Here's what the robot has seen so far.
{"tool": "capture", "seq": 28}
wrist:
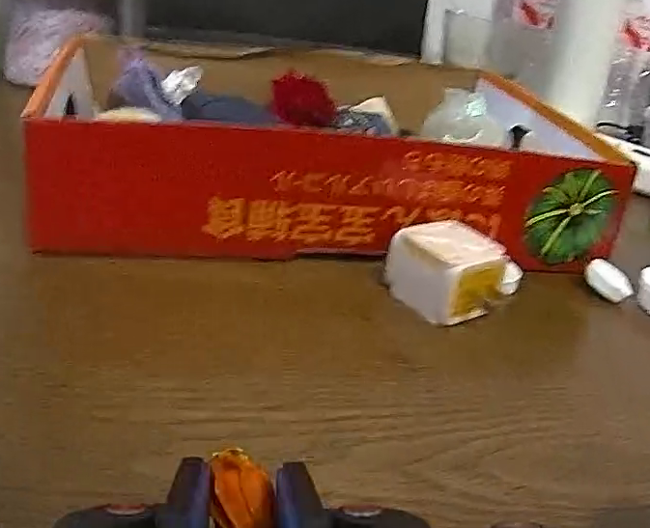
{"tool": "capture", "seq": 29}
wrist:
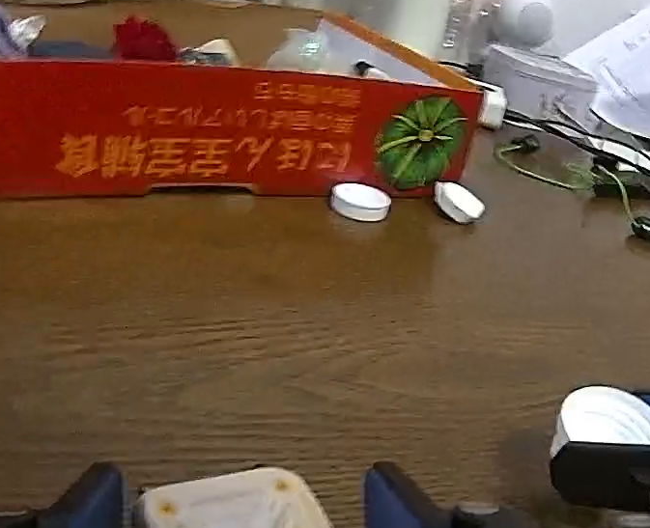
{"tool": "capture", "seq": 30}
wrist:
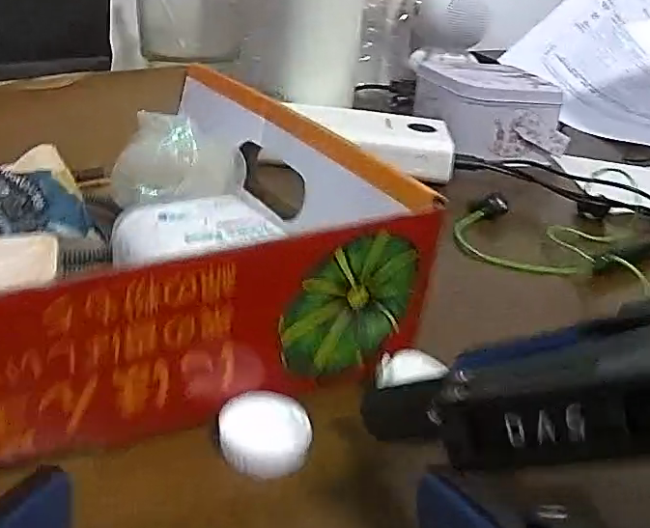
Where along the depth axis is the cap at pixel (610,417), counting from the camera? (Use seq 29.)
202 mm.
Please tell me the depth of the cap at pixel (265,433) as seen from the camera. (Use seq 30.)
222 mm.
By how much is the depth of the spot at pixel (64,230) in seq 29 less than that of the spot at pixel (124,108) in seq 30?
95 mm.
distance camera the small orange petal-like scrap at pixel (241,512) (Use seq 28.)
129 mm.
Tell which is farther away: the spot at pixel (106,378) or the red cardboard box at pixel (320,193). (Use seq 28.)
The red cardboard box at pixel (320,193).
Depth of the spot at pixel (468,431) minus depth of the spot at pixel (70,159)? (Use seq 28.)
-50 mm.
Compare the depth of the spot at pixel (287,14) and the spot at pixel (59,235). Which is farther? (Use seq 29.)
The spot at pixel (287,14).
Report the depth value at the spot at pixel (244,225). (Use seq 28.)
342 mm.
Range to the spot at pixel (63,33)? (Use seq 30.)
441 mm.
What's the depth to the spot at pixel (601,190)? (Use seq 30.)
498 mm.
